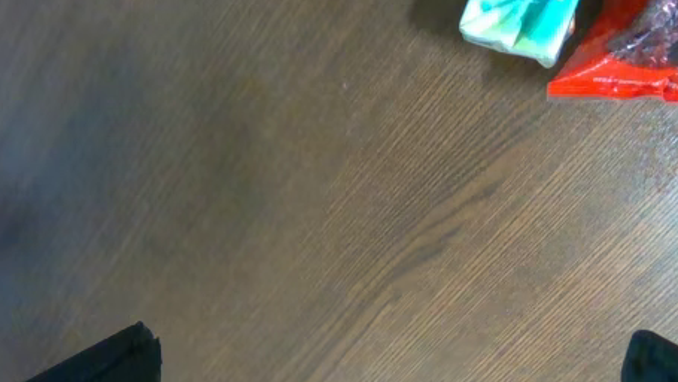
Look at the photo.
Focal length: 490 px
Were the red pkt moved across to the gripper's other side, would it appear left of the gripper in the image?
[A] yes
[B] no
A
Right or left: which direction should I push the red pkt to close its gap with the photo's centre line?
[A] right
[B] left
B
